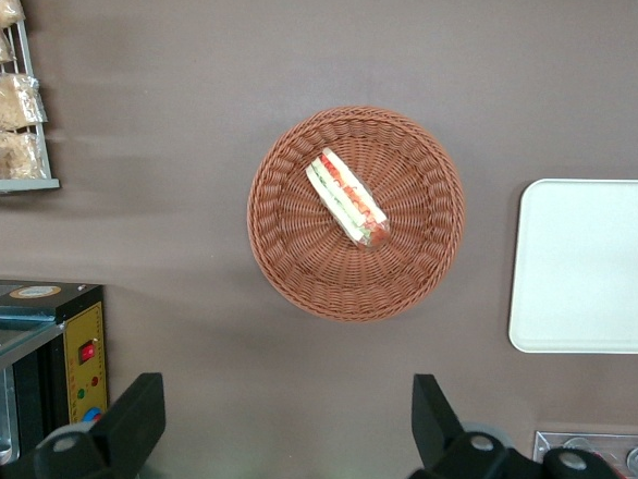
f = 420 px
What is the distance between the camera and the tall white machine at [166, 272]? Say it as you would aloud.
not visible
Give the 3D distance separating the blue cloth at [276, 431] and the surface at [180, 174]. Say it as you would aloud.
can't see any blue cloth
How far from the surface at [440, 113] is the surface at [301, 172]? Say it as you would aloud.
two hundred fifteen millimetres
Give me the range from the camera to the surface at [378, 445]. Say it as you would aloud.
six hundred eighty-one millimetres
What's the camera's distance to the basket at [289, 252]? Say it as you would aloud.
six hundred twenty-two millimetres
